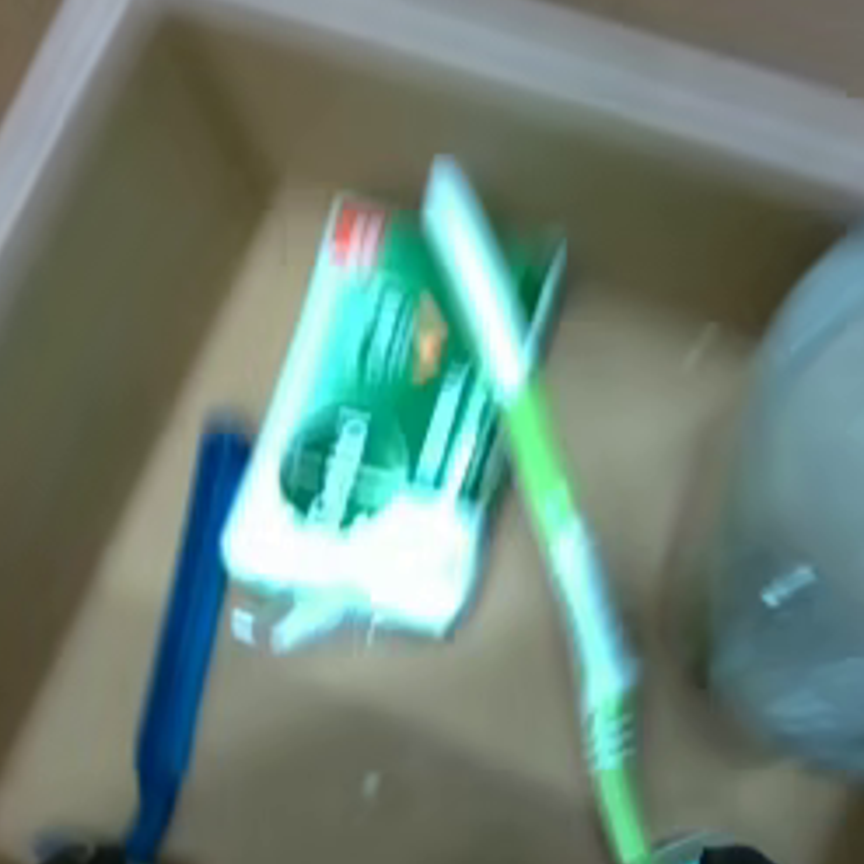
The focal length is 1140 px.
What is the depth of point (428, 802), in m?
0.266
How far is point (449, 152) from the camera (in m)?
0.232
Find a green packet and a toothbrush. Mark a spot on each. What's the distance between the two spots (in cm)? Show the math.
Green packet: pixel (379, 466), depth ≈ 25.2 cm
Toothbrush: pixel (456, 225), depth ≈ 24.9 cm
Difference in the image plane ≈ 5.5 cm
Depth difference = 25.2 - 24.9 = 0.3 cm
Straight-line distance = √(difference in the image plane² + depth difference²) = √(5.5² + 0.3²) = 5.5 cm
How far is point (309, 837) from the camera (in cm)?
26.9
